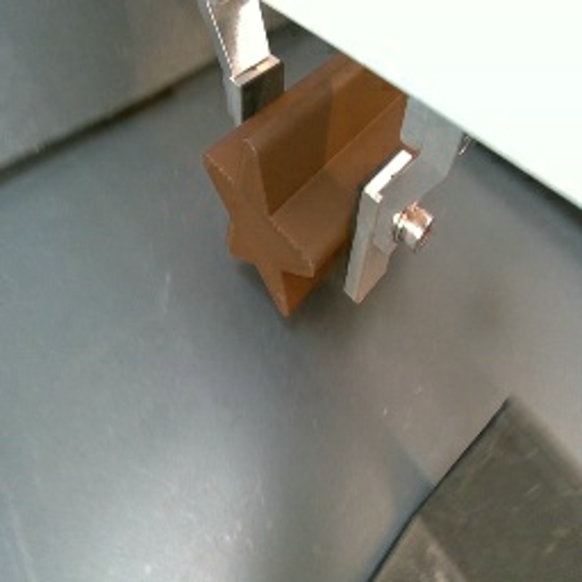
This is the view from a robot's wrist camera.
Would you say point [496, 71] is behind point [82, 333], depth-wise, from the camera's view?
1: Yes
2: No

2

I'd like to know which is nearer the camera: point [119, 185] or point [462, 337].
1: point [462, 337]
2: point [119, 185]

1

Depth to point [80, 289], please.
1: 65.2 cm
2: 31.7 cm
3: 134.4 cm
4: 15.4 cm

4

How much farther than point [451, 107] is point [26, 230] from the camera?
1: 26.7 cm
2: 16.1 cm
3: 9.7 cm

3

